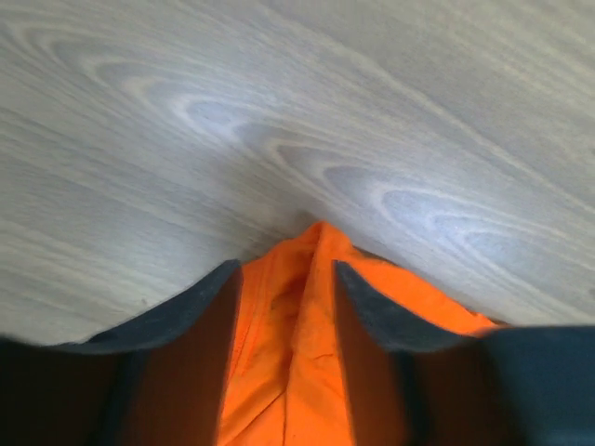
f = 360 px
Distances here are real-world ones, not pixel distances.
Let me check the distance from pixel 330,34 to pixel 486,60. No need to be exact.

9 centimeters

depth of pixel 486,60
No need to be exact.

19 centimeters

Give me the depth of pixel 391,278. No need to be exact.

20 centimeters

how about pixel 504,27, is it farther than 8 centimeters from the camera
Return a boolean.

True

What's the range from the camera to pixel 330,34? No need to be exact.

18 centimeters

which is deeper pixel 437,79 or pixel 498,323

Pixel 498,323

